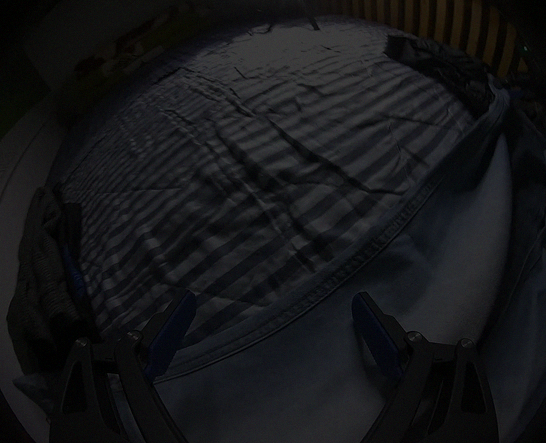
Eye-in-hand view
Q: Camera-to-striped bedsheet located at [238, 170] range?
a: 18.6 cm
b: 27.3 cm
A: a
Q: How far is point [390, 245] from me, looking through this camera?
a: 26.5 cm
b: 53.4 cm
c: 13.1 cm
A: c
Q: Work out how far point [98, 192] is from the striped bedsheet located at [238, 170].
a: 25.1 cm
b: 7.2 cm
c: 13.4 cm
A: a
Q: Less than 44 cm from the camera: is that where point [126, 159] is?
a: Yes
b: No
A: a
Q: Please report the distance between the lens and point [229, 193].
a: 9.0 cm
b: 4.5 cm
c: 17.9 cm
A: c
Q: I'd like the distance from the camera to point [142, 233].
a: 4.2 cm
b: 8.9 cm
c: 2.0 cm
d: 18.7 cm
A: d
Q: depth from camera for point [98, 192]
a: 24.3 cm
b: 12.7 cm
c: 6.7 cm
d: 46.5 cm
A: a
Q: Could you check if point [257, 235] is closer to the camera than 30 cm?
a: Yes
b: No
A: a
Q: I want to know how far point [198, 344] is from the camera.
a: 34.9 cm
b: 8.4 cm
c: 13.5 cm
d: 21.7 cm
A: c
